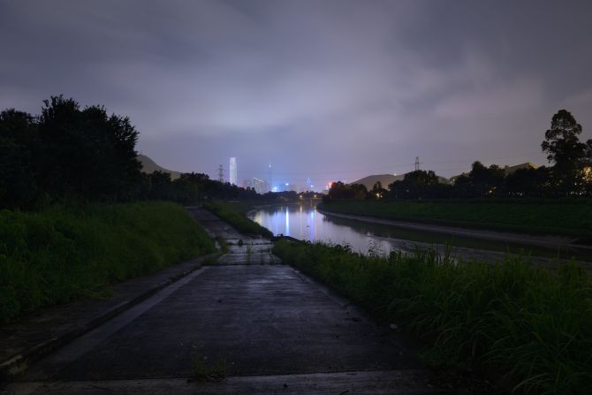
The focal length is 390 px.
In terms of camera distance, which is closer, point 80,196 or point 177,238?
point 177,238

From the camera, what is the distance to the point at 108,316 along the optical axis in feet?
20.4

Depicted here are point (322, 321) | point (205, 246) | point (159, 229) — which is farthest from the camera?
point (205, 246)

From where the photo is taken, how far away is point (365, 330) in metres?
5.50

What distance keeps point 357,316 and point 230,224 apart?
4141cm

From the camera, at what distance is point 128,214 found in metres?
15.2

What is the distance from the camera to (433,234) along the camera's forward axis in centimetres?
4569

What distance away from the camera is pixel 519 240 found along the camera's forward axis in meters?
36.5

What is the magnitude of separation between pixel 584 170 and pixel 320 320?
6108 centimetres

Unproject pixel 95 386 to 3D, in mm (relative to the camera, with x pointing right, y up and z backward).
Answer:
(-1877, -1773, -3682)

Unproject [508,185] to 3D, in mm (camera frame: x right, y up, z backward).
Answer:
(37077, 2158, -68500)

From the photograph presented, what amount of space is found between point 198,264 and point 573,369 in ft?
43.9

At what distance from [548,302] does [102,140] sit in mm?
29135

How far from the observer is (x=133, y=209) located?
55.0ft

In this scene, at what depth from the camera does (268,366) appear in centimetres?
412

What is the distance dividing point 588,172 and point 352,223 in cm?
3622

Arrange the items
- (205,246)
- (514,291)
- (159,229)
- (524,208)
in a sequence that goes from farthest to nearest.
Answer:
(524,208)
(205,246)
(159,229)
(514,291)

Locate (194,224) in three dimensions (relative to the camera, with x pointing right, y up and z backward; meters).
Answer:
(-7.69, -2.08, -29.83)

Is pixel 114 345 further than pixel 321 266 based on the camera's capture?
No

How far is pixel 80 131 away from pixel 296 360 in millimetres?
27548

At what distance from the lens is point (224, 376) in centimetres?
382

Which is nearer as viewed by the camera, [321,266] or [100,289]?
[100,289]

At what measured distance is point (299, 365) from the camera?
4152 mm
